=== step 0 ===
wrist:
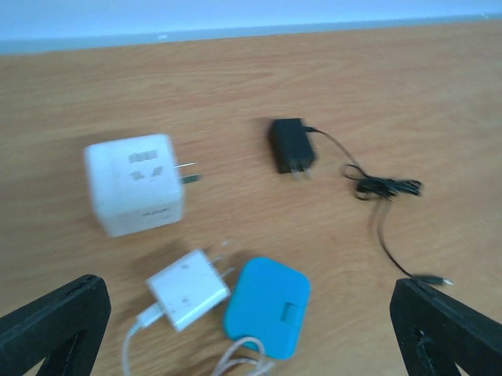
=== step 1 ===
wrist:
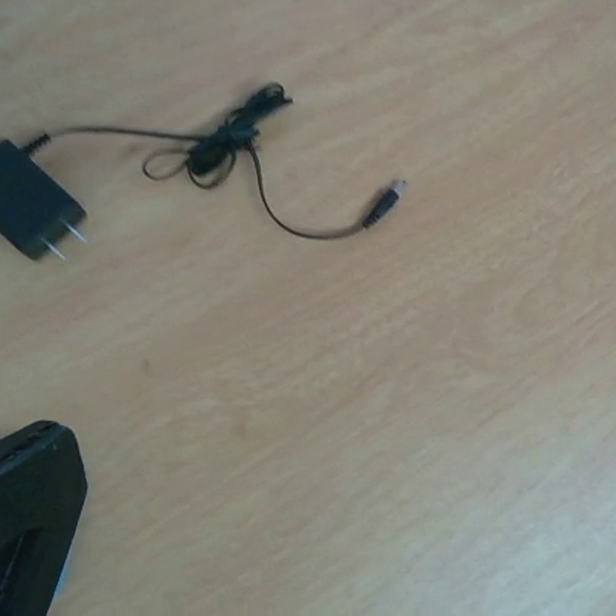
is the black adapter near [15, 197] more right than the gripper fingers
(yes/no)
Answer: no
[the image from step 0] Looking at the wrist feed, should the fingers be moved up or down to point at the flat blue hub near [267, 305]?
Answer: down
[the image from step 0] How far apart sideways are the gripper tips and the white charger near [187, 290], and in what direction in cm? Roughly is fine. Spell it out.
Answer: left four centimetres
